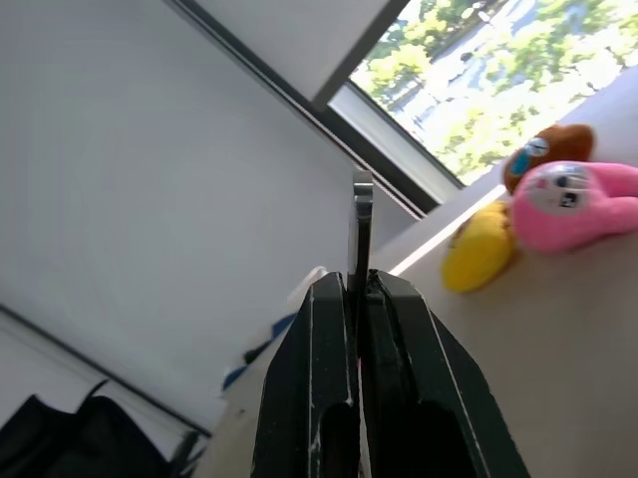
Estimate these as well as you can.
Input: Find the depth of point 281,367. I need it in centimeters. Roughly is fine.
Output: Point 281,367 appears at a camera distance of 7 cm.
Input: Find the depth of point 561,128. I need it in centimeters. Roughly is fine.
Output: Point 561,128 appears at a camera distance of 31 cm.
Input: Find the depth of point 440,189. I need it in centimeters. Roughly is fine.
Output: Point 440,189 appears at a camera distance of 97 cm.
